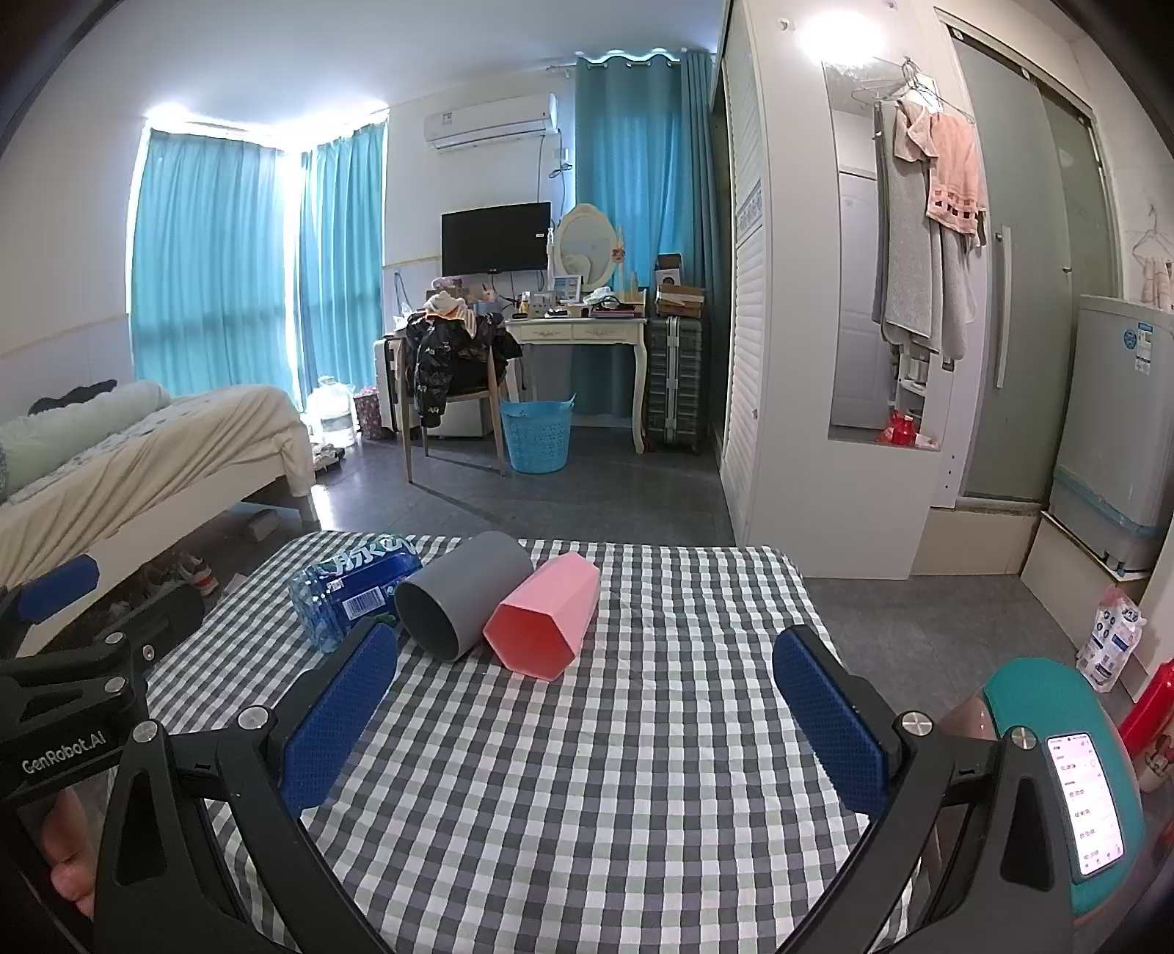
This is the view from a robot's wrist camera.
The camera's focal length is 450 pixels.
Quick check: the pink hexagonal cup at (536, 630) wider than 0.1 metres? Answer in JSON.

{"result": false}

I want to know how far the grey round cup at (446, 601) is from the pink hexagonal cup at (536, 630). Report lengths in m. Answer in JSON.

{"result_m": 0.066}

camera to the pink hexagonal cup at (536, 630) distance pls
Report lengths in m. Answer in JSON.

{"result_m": 0.291}

